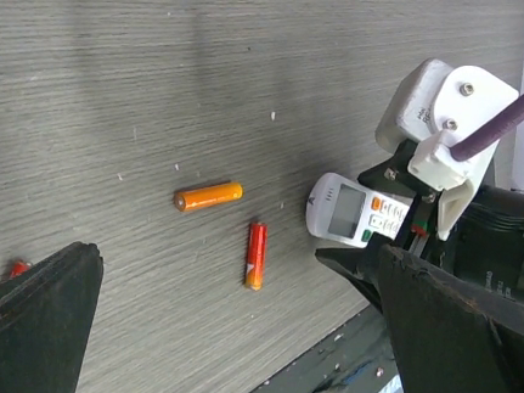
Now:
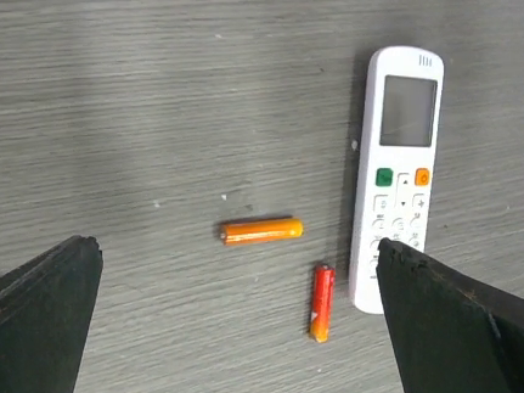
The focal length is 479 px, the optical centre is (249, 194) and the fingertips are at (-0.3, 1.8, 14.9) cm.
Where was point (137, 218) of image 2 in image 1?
[103, 192]
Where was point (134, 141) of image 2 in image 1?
[98, 116]
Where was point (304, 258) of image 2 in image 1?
[239, 218]
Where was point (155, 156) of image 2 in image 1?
[117, 130]
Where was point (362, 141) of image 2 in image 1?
[279, 112]
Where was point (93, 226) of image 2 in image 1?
[62, 204]
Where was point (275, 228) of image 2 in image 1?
[222, 192]
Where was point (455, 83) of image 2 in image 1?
[338, 62]
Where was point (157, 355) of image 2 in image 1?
[124, 325]
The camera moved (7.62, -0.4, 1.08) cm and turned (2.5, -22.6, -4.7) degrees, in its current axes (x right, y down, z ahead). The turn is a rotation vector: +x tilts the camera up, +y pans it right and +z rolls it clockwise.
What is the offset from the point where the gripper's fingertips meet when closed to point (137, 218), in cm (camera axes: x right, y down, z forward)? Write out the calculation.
Match in image 1: (103, 192)
Lens distortion: small
With the camera's turn undone = (103, 192) rotated by (-2.5, 22.6, 4.7) degrees = (296, 209)
Disparity in x = 296 - 137 = 159 px
Pixels from centre = 296 - 249 = 47 px
Depth = (focal length · move right - pixels from centre · move ahead) / disparity = (479 · 7.62 - 47 · 1.08) / 159 = (3649.98 - 50.76) / 159 = 3599.22 / 159 = 22.6 cm
Right of the camera = (x - centre x) · depth / focal length = (137 - 249) · 22.6 / 479 = -5.3 cm
Down from the camera = (y - centre y) · depth / focal length = (218 - 194) · 22.6 / 479 = 1.1 cm
Offset = (right, down, depth) - fingertips = (-5.3, 1.1, 22.6) - (-0.3, 1.8, 14.9) = (-5.0, -0.7, 7.7) cm
Is that point where the fingertips would close? no
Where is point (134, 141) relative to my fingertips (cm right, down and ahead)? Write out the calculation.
Match in image 1: (98, 116)
Lens distortion: small
With the camera's turn undone = (98, 116) rotated by (-2.5, 22.6, 4.7) degrees = (298, 136)
Disparity in x = 298 - 134 = 164 px
Pixels from centre = 298 - 249 = 49 px
Depth = (focal length · move right - pixels from centre · move ahead) / disparity = (479 · 7.62 - 49 · 1.08) / 164 = (3649.98 - 52.92) / 164 = 3597.06 / 164 = 21.9 cm
Right of the camera = (x - centre x) · depth / focal length = (134 - 249) · 21.9 / 479 = -5.3 cm
Down from the camera = (y - centre y) · depth / focal length = (141 - 194) · 21.9 / 479 = -2.4 cm
Offset = (right, down, depth) - fingertips = (-5.3, -2.4, 21.9) - (-0.3, 1.8, 14.9) = (-5.0, -4.2, 7.0) cm
Is that point where the fingertips would close? no
